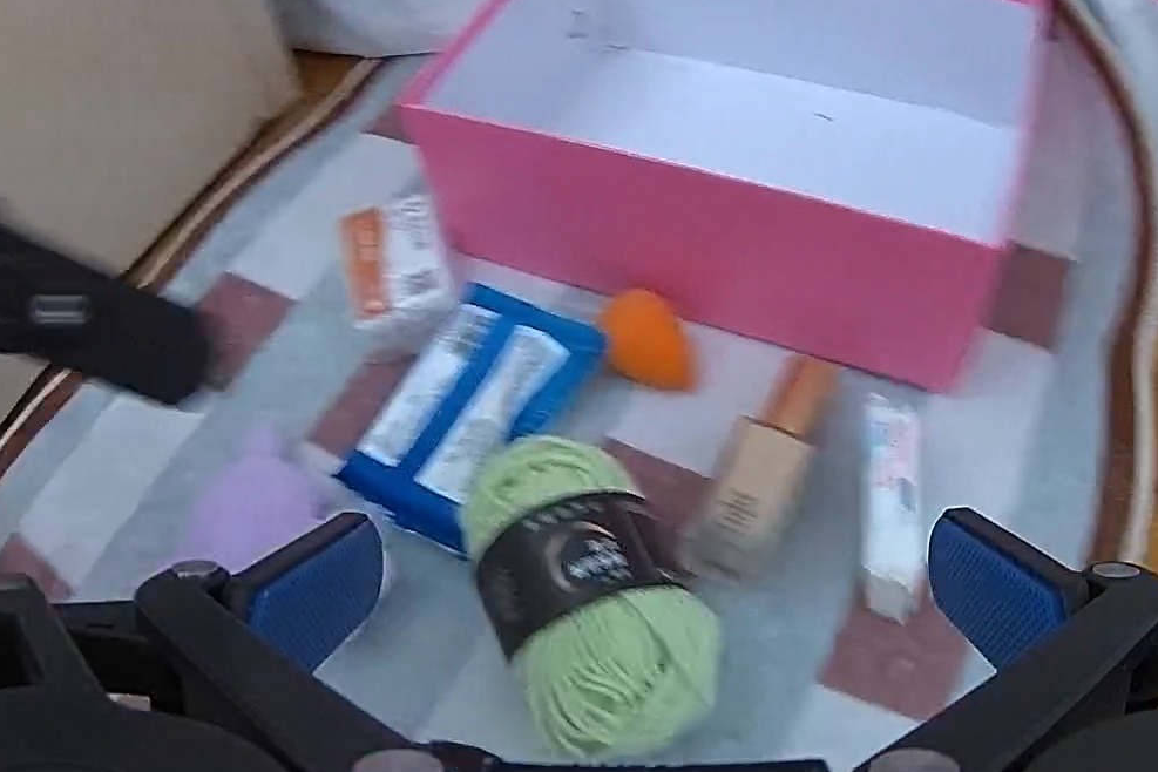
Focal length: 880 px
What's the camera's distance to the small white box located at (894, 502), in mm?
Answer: 344
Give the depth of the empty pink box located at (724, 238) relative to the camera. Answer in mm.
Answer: 390
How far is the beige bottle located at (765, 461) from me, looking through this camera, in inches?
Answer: 14.6
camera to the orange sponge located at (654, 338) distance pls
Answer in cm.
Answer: 41.7
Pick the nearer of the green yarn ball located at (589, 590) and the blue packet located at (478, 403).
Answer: green yarn ball
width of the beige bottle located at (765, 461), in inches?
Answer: 1.5
